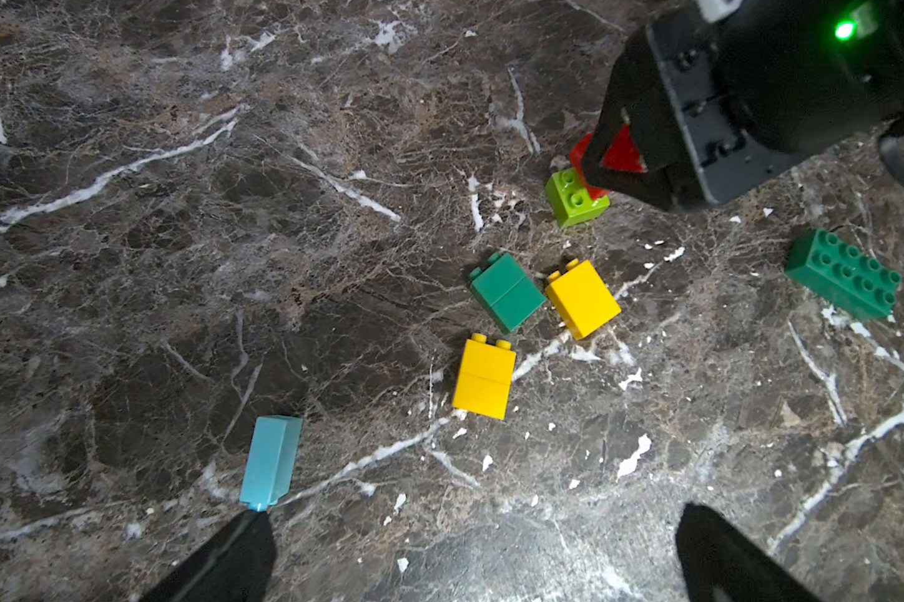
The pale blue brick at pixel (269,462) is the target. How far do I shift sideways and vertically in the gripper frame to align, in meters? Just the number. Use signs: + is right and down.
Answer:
[-0.101, 0.083]
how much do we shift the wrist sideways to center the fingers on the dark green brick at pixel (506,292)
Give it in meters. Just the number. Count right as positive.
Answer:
0.024
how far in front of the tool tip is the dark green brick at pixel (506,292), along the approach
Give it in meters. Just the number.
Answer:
0.174
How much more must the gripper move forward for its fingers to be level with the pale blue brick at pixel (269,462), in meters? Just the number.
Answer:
0.091
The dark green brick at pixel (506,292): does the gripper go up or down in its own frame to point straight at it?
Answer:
down
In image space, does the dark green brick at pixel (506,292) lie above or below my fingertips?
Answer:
above
